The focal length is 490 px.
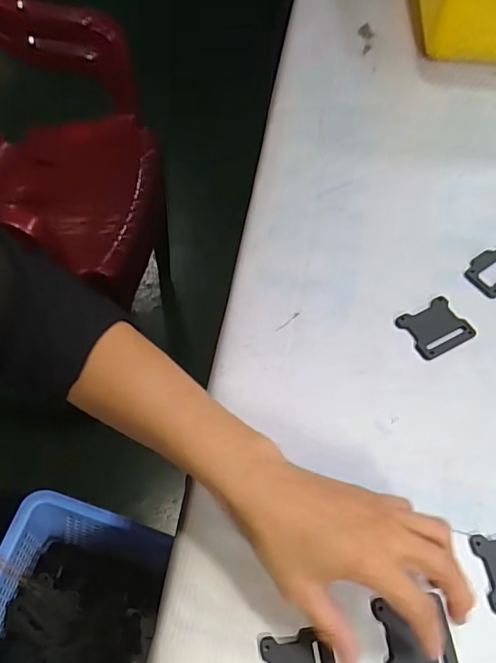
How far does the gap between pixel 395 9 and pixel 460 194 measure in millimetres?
326

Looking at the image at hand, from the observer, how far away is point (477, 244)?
48.8 cm

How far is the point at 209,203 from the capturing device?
53.18 inches

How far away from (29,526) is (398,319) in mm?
347

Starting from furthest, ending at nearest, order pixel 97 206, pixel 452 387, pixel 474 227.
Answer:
1. pixel 97 206
2. pixel 474 227
3. pixel 452 387

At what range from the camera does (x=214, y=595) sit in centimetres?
27.9

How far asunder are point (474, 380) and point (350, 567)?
21.3 cm

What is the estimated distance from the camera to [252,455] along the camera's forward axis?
0.27 metres

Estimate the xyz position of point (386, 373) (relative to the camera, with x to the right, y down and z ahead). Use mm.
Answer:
(105, 38, 388)

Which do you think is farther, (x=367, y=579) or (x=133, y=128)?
(x=133, y=128)

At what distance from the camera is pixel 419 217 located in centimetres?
49.5

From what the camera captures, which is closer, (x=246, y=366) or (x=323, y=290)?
(x=246, y=366)

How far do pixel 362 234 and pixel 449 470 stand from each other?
0.735 ft

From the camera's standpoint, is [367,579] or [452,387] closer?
[367,579]

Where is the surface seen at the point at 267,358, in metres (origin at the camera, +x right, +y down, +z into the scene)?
(0.014, 0.026, 0.387)

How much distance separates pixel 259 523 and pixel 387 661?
127 millimetres

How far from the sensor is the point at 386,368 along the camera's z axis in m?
0.39

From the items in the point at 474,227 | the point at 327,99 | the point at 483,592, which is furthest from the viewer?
the point at 327,99

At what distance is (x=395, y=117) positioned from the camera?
592 mm

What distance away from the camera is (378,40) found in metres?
0.69

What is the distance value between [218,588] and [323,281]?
263mm

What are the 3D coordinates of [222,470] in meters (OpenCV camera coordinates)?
(-0.014, 0.078, 0.260)

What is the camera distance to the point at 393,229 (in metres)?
0.48
